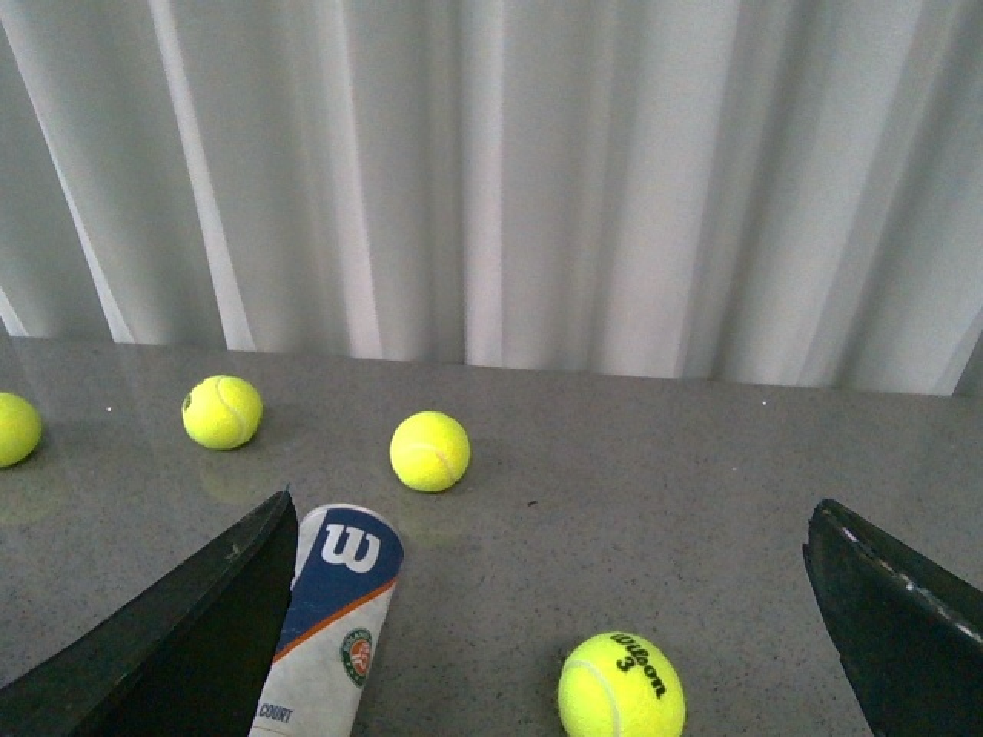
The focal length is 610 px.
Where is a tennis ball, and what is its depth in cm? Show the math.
Position in the image: (618, 685)
Endpoints: (558, 684), (681, 684)
Size in the image = 681 - 558 = 123 px
Actual size ≈ 6.6 cm
Distance = focal length · actual size / size in the image = 610 · 6.6 / 123 = 32.7 cm
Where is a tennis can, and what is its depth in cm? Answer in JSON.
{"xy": [341, 607], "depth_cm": 34.9}
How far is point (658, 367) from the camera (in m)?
0.728
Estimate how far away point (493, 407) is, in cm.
65.7
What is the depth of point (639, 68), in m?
0.575
